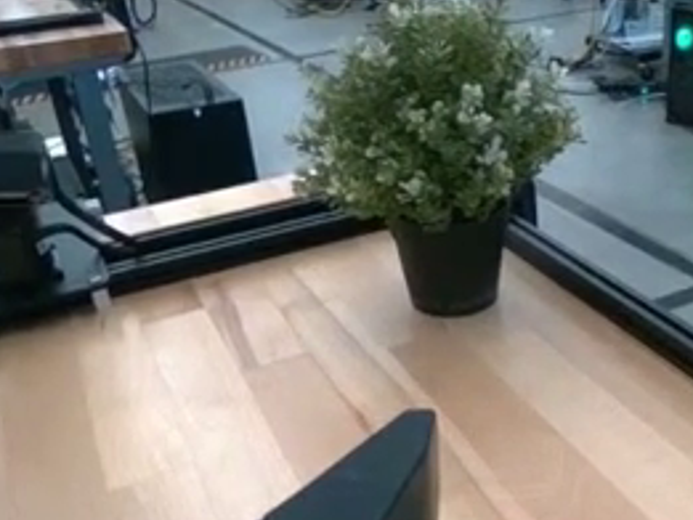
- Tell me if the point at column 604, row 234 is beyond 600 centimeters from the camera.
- no
